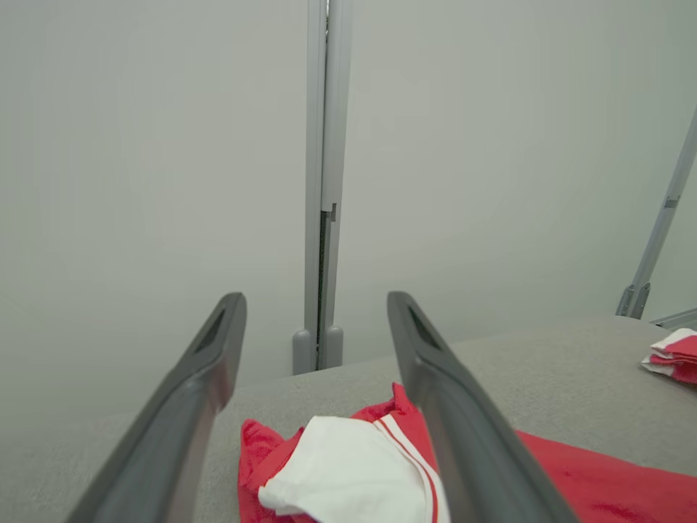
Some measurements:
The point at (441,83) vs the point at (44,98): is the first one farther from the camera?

yes

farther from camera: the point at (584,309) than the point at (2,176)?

yes

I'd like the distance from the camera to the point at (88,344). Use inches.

roughly 22.0 inches

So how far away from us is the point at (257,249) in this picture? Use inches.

roughly 24.6 inches

